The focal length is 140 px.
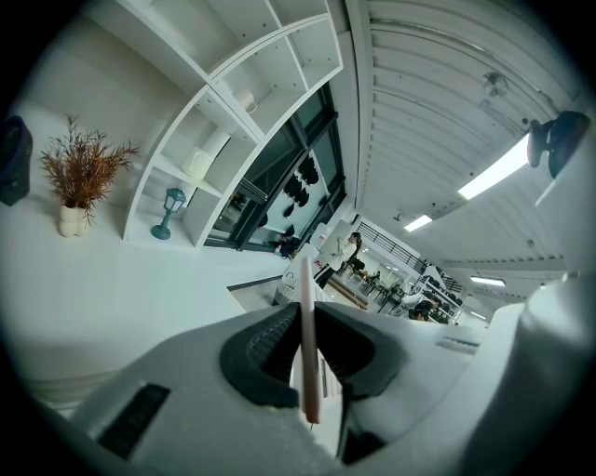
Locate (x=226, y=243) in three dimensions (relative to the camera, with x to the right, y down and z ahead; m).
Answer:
(-0.884, 0.079, 1.530)

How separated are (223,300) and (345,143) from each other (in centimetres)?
278.8

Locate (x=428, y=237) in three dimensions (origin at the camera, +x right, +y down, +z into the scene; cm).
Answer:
(368.7, 3.2, 325.6)

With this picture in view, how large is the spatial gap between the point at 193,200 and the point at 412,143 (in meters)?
2.56

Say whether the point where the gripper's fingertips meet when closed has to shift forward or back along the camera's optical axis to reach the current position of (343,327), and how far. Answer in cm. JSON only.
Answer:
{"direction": "back", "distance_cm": 3.8}

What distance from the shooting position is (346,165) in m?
2.84

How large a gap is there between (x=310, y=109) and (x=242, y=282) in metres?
2.34

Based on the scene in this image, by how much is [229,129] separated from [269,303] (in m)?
1.88

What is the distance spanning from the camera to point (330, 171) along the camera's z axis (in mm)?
2775

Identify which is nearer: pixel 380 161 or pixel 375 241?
pixel 380 161

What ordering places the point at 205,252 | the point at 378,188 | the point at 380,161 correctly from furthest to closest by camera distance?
the point at 378,188, the point at 380,161, the point at 205,252

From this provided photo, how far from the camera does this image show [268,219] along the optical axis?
79.00 inches

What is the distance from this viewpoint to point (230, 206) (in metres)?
1.47

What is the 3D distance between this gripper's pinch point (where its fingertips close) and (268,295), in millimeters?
2051

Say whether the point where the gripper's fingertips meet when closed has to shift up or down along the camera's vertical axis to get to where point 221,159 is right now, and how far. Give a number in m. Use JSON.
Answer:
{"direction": "up", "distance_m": 0.395}

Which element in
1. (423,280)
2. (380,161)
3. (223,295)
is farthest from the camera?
(423,280)

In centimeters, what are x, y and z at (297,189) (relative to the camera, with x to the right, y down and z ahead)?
(-6.6, -71.2, 203.6)

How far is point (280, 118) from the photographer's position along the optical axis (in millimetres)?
460

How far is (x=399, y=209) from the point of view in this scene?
130.72 inches

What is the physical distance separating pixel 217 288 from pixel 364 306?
15.652 ft

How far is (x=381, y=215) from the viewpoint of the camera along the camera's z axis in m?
4.43

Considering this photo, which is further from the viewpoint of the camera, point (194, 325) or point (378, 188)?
point (378, 188)

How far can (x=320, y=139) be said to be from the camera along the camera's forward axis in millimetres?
1889

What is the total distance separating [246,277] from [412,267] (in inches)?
215.52

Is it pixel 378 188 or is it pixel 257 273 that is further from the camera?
pixel 378 188

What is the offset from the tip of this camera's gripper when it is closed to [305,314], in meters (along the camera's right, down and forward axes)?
(-0.005, 0.006, -0.012)

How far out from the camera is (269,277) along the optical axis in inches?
87.63
